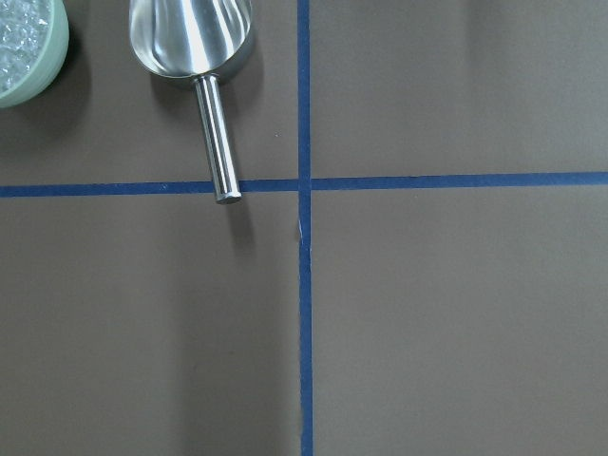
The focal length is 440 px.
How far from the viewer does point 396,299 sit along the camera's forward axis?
1.156 ft

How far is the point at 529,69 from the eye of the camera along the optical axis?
35.0 cm

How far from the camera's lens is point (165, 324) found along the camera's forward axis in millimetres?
367

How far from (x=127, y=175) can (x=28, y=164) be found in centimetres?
9.0

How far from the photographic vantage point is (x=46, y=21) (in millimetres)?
344

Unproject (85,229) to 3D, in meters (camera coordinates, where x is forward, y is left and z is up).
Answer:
(0.374, 0.187, -0.002)

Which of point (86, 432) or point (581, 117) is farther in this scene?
point (86, 432)

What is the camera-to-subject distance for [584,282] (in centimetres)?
34.2

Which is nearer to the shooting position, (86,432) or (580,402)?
(580,402)

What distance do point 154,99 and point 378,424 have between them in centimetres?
32.6

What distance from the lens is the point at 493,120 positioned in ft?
1.150

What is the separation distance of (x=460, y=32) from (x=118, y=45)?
0.940ft

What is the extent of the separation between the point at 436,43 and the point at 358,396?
292mm

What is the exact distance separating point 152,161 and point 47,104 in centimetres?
10.8

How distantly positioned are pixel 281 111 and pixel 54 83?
0.201m

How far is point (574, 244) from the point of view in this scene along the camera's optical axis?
0.343m

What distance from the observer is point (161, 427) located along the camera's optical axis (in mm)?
365

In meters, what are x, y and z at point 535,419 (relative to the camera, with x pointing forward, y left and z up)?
(0.342, -0.180, -0.151)

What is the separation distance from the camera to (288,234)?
0.361 meters

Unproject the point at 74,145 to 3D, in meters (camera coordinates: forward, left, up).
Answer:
(0.377, 0.198, 0.069)
